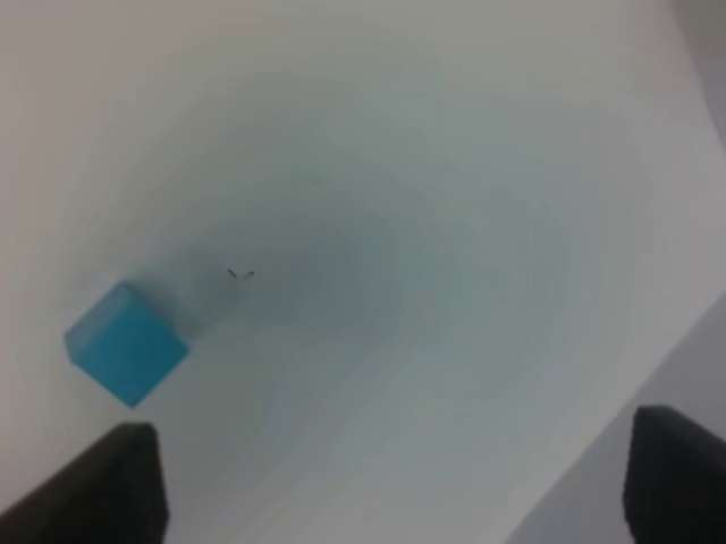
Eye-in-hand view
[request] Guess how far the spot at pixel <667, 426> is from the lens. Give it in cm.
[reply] About 10.6 cm.
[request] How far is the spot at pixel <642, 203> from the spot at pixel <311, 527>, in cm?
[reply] About 33.7 cm.
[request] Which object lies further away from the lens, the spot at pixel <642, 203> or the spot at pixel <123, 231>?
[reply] The spot at pixel <642, 203>.
